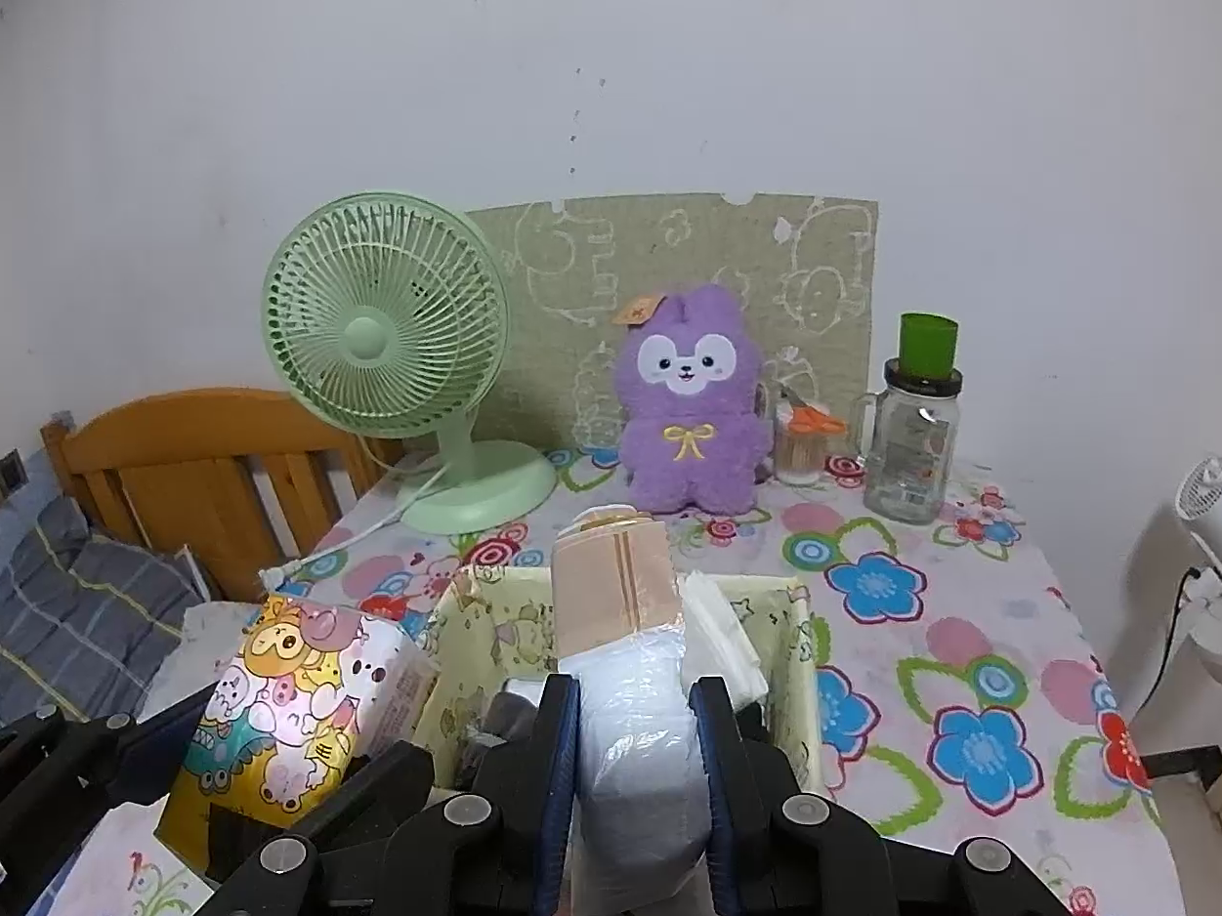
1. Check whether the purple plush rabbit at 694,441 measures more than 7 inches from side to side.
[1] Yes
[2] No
2
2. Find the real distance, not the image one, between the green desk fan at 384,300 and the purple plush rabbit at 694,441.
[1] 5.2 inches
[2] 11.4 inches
2
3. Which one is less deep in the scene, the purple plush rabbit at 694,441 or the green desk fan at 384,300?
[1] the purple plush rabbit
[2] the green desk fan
2
